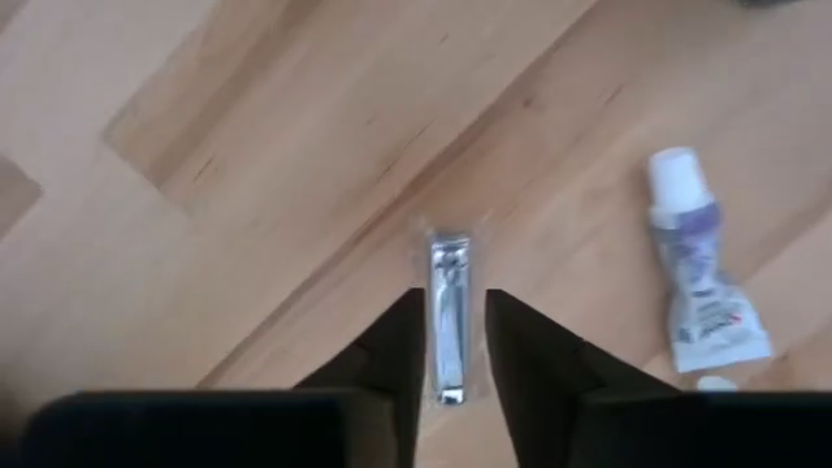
(1) In the tool frame, what's the up-or-down component of the offset to the flat shiny metal clipper at <450, 312> from the tool axis?
A. down: 32 millimeters
B. up: 32 millimeters
Solution: A.
(2) How far ahead of the fingertips, along the approach axis, is the flat shiny metal clipper at <450, 312>?
A. 26 millimeters
B. 55 millimeters
C. 18 millimeters
D. 38 millimeters
Solution: B.
